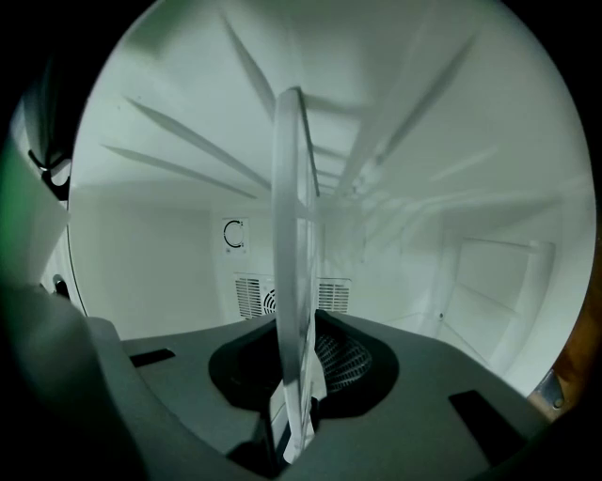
A string stretched from the point at (344, 325) to the point at (282, 298) would measure 4.7cm.
When the point at (237, 256) and the point at (348, 364) are compared by camera distance, the farther is the point at (237, 256).
Between the point at (242, 302) and the point at (383, 260), the lens is nearest to the point at (383, 260).
For the point at (364, 227) versus the point at (344, 325), the deeper object is the point at (364, 227).
The image puts the point at (282, 298) at a depth of 6.1cm.
